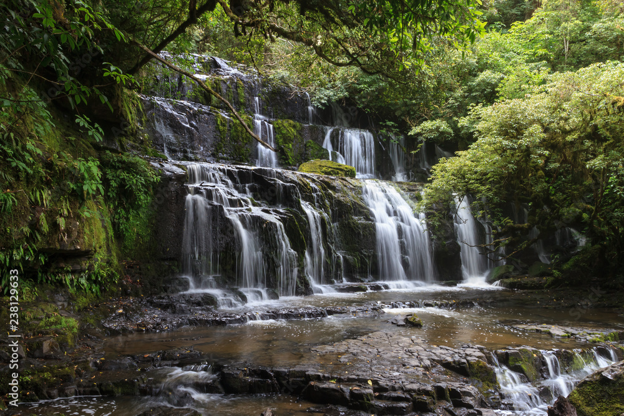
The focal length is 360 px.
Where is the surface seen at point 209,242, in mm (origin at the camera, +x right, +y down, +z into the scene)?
(-2748, 919, 9633)

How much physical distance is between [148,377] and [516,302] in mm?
8929

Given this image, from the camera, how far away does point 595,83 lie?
356 inches

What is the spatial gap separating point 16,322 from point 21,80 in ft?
12.9

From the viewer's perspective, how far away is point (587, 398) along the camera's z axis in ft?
12.8

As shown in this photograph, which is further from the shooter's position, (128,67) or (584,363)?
(128,67)

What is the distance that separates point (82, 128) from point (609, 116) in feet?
40.3

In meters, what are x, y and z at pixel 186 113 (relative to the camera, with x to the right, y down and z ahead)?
(-4.85, -3.68, 13.95)

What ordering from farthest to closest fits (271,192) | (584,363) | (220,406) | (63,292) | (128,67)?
1. (271,192)
2. (128,67)
3. (63,292)
4. (584,363)
5. (220,406)

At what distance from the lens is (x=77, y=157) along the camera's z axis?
23.8 feet

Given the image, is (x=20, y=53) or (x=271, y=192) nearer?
(x=20, y=53)

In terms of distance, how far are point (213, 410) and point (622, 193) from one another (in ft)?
32.5

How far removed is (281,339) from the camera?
5.91 meters

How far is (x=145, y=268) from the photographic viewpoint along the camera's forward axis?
336 inches

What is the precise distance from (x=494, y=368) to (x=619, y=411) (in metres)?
1.24

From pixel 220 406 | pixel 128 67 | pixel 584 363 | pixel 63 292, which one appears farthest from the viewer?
pixel 128 67

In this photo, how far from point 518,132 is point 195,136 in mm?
11158

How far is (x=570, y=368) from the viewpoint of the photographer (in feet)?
16.5

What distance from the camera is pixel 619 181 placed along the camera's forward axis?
9727 millimetres

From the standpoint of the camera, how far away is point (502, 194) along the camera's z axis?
12.2 m

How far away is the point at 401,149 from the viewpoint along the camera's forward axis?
67.2 ft

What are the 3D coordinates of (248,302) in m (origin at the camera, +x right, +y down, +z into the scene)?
(-1.57, 2.33, 8.85)

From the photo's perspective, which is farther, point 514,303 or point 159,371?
point 514,303
